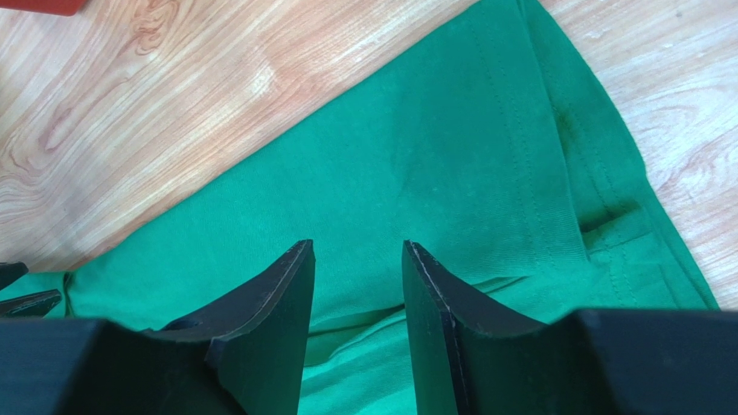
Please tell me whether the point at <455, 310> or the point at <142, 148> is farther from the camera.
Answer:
point at <142, 148>
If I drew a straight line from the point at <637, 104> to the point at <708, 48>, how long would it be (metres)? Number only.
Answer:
0.030
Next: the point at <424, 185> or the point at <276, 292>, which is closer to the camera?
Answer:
point at <276, 292>
